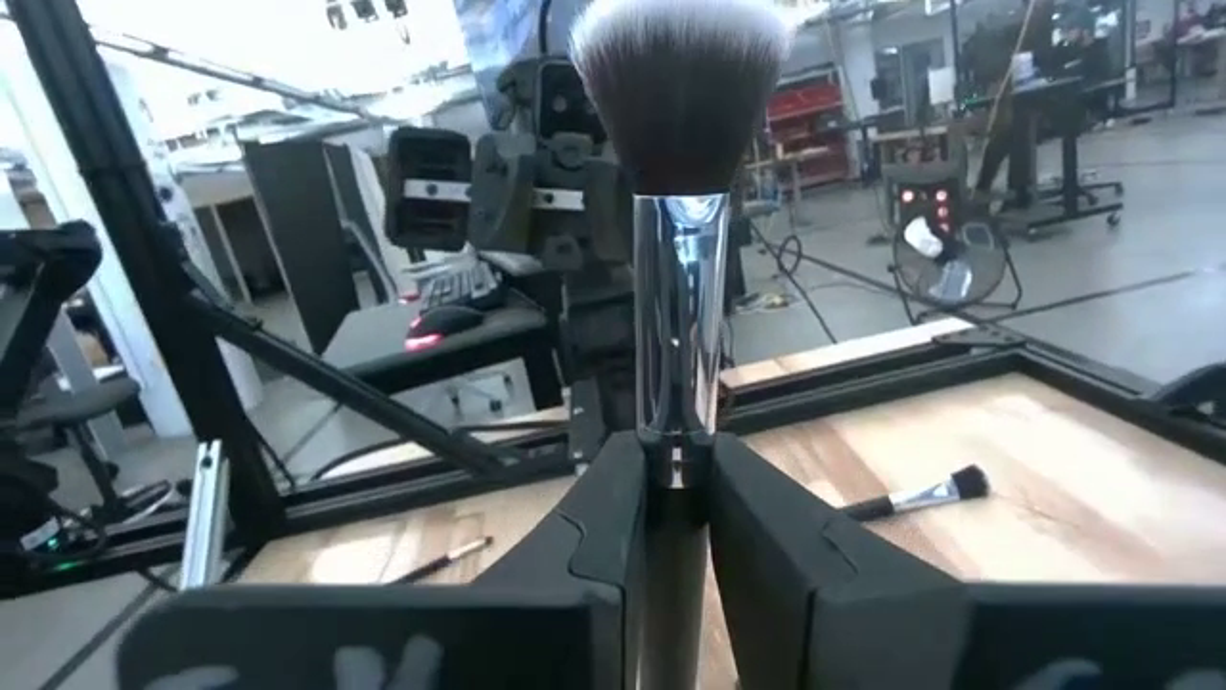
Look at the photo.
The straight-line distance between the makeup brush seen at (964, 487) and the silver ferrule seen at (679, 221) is 41 cm.
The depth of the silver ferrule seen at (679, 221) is 9 cm.
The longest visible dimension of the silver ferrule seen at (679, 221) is 4 cm.
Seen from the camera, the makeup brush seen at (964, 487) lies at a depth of 42 cm.
